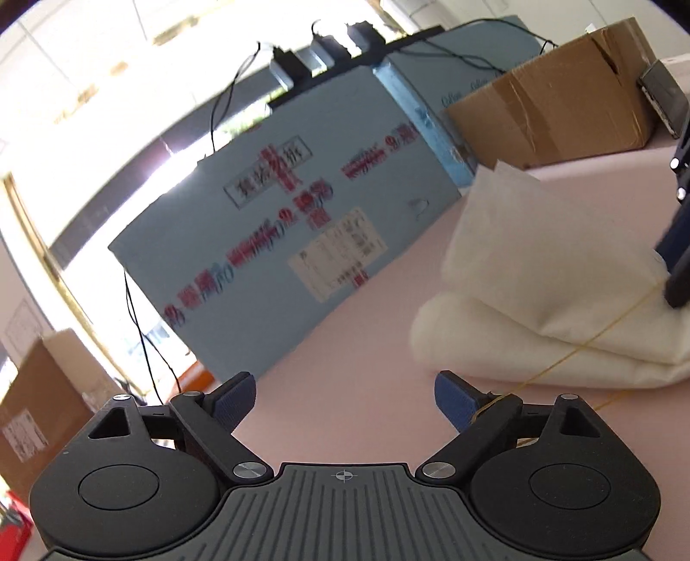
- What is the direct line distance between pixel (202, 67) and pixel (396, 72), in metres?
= 3.00
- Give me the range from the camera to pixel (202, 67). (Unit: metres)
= 2.30
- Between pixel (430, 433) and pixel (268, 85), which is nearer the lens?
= pixel (430, 433)
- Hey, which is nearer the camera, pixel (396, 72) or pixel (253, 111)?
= pixel (396, 72)
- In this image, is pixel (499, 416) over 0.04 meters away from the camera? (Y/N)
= Y
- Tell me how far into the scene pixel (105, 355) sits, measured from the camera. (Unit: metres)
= 1.73
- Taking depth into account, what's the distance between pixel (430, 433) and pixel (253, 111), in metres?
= 3.66
